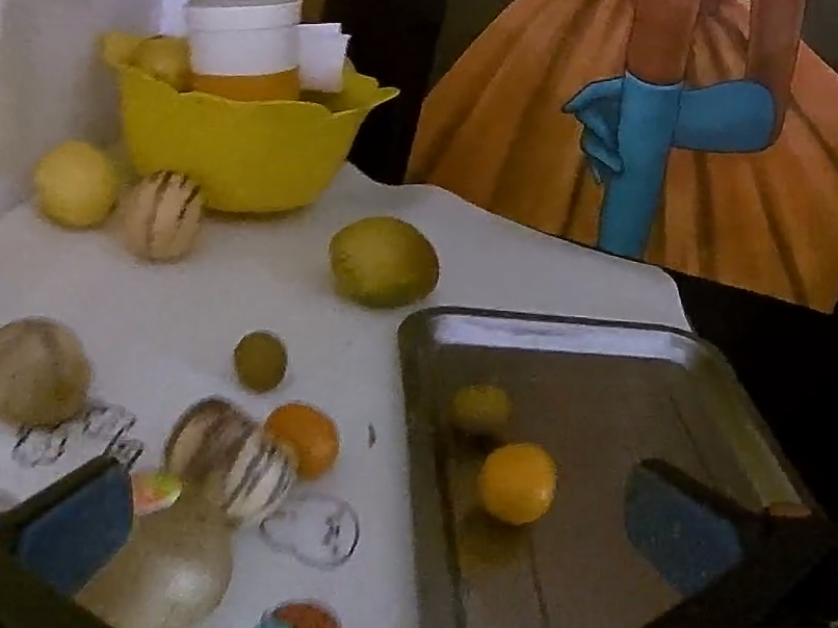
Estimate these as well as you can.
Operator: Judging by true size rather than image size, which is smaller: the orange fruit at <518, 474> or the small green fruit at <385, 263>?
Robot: orange fruit
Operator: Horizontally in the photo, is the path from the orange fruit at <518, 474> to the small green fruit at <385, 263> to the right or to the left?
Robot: left
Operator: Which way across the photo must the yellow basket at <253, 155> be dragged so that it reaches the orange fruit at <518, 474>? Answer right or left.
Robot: right
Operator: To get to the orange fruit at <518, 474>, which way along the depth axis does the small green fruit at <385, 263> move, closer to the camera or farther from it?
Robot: closer
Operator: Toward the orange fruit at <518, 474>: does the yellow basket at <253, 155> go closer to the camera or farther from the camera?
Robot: closer
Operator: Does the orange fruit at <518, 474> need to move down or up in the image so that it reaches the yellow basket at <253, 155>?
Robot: up
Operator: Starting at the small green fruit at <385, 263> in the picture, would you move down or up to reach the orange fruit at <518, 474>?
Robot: down
